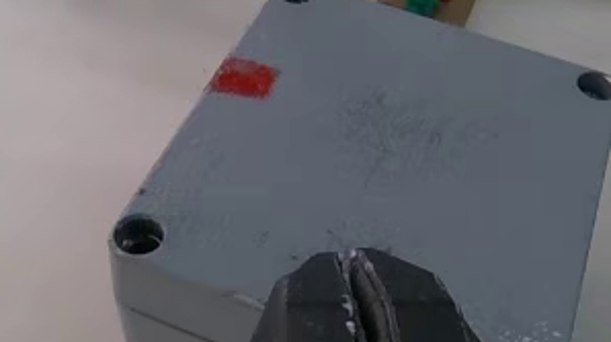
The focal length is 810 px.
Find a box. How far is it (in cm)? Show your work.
Pixel: (372, 185)
Endpoints: (142, 182), (582, 272)
Size in the image = √((582 - 142)² + (272 - 182)²) = 449 px
True size ≈ 6.6 cm
Distance from the camera = focal length · true size / size in the image = 810 · 6.6 / 449 = 11.9 cm
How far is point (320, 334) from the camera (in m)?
0.08
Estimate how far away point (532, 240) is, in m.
0.12
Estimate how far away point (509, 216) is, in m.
0.12
